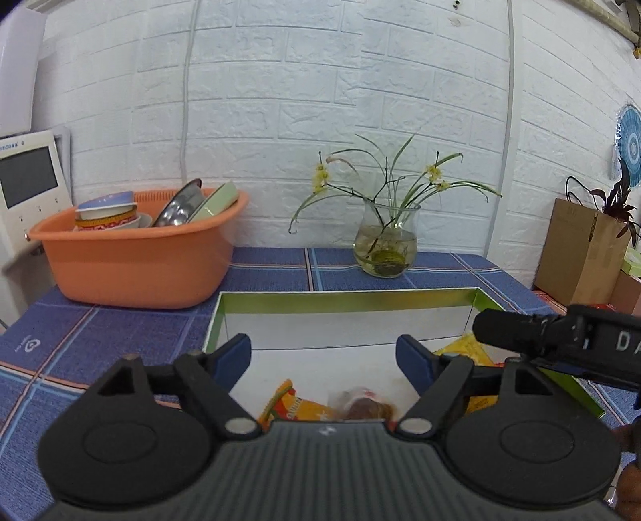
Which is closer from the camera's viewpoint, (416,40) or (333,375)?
(333,375)

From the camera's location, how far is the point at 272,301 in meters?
0.273

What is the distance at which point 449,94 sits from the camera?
1.605ft

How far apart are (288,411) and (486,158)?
2.017 ft

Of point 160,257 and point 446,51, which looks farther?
point 446,51

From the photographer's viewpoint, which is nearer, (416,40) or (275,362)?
(275,362)

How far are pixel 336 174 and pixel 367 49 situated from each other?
10.01 inches

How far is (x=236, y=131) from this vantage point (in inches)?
18.88

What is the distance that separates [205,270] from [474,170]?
1.800 ft

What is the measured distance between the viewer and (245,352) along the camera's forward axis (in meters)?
0.127

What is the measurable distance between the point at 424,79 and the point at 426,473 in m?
0.609

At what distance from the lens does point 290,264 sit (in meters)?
0.507

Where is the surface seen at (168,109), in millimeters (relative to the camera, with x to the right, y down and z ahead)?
(-299, -292, 439)

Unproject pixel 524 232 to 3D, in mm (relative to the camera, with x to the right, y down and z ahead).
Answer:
(488, -87, 635)

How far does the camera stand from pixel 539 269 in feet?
2.228

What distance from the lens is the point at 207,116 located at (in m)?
0.459

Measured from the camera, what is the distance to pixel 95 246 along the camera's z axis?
26.2 centimetres

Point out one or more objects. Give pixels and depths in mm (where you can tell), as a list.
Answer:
- orange packet (296, 406): 198 mm
- brown paper bag (581, 252): 529 mm
- clear-wrapped snack (362, 404)
